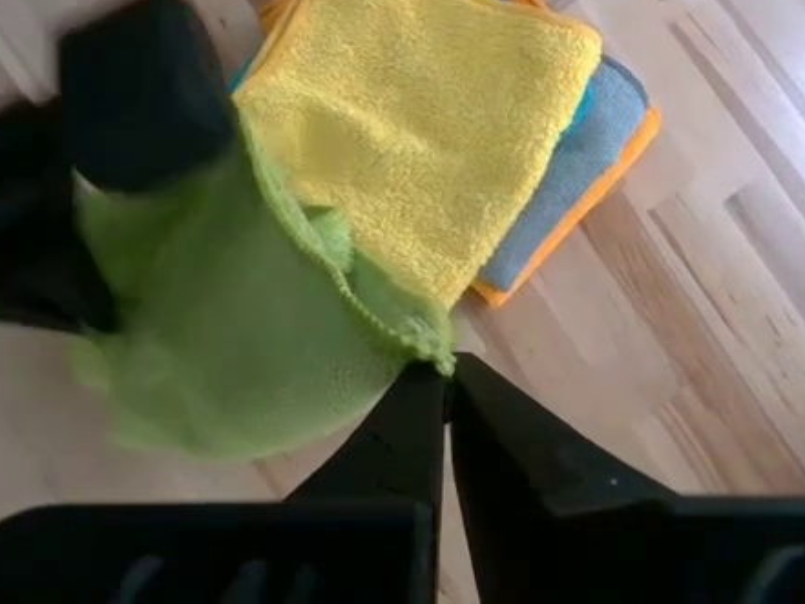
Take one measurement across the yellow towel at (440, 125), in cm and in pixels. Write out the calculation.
True size ≈ 14.8 cm
Opposite edges: (273, 31), (539, 180)
Apparent size = sqrt((539 - 273)^2 + (180 - 31)^2) = 305 px
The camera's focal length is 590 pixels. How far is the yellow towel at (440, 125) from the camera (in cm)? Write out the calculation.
Depth = focal length * true size / apparent size = 590 * 14.8 / 305 = 28.6 cm
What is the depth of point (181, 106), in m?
0.12
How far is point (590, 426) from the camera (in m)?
0.33
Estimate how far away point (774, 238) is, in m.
0.37
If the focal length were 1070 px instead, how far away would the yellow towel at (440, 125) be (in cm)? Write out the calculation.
Depth = focal length * true size / apparent size = 1070 * 14.8 / 305 = 51.9 cm
